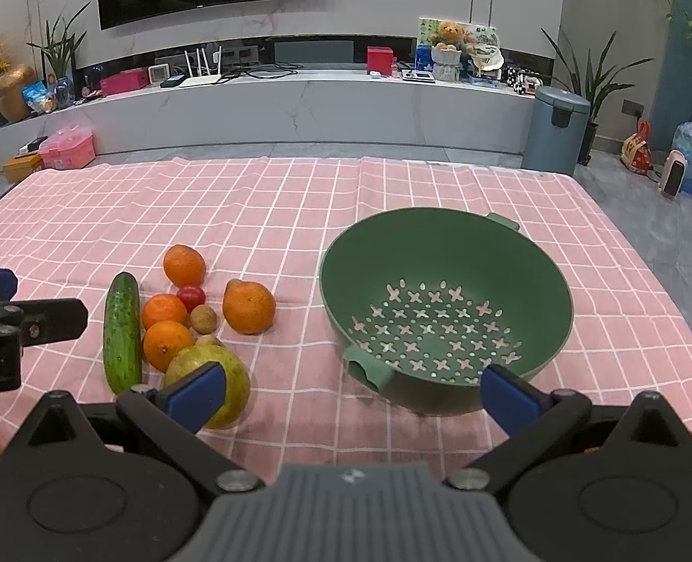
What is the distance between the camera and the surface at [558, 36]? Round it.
149 centimeters

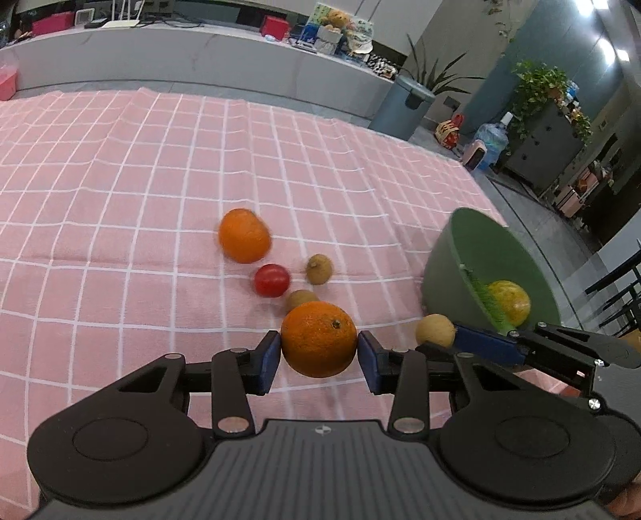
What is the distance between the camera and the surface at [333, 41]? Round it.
134 centimeters

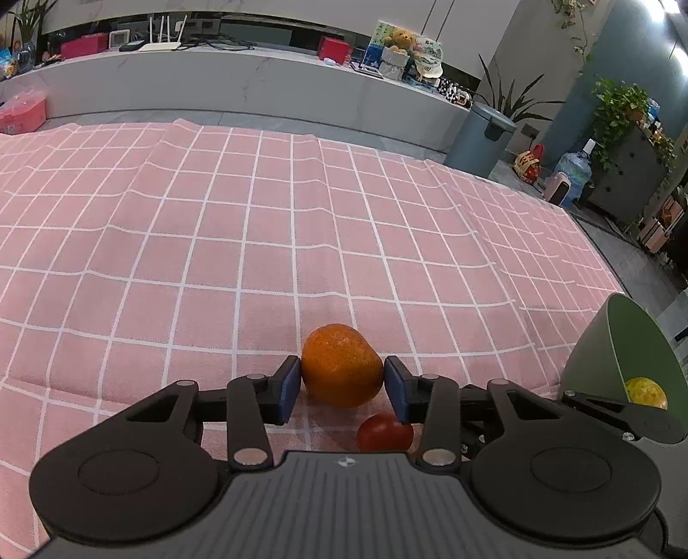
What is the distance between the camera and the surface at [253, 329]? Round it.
19 centimeters

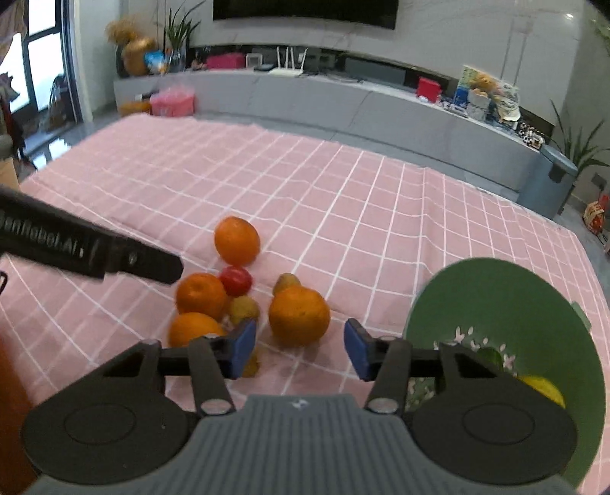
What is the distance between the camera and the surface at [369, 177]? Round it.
41 centimeters

